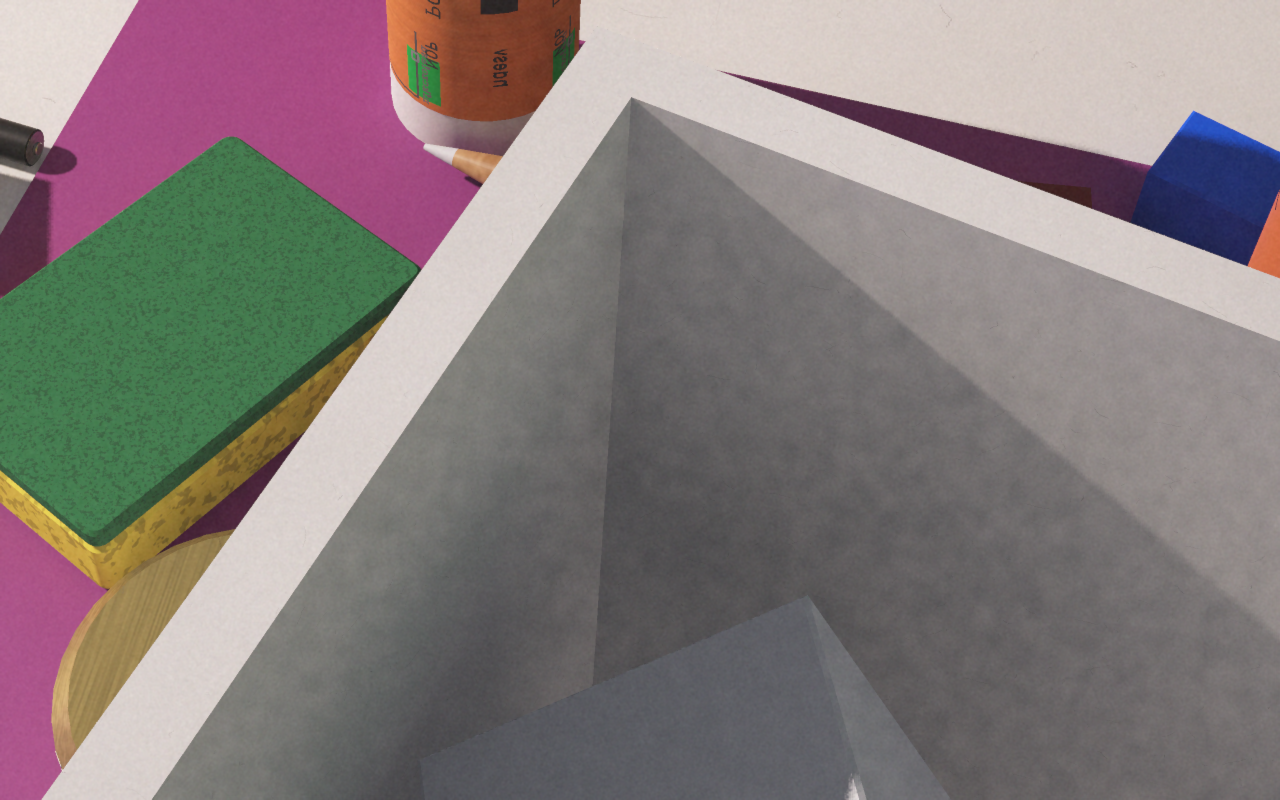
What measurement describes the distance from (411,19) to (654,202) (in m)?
0.260

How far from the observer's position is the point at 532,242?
298 mm

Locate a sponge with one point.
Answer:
(180, 353)

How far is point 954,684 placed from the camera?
0.392 metres

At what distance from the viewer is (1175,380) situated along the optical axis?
0.309 m

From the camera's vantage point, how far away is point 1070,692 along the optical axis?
377mm

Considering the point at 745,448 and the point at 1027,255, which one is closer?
the point at 1027,255

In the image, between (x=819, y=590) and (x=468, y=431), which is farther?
(x=819, y=590)

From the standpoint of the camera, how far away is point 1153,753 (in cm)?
38.0

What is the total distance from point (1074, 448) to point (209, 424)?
251 millimetres

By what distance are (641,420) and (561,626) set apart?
0.051m

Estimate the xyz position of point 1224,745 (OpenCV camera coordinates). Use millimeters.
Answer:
(99, 58, 368)

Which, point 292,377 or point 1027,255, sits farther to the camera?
point 292,377

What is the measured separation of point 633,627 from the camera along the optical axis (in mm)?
428

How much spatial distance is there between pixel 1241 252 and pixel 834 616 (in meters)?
0.242

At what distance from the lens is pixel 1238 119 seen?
0.633 m

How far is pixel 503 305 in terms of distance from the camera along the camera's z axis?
0.974 feet

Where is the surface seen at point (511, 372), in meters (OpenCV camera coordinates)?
(-0.018, -0.004, 0.312)
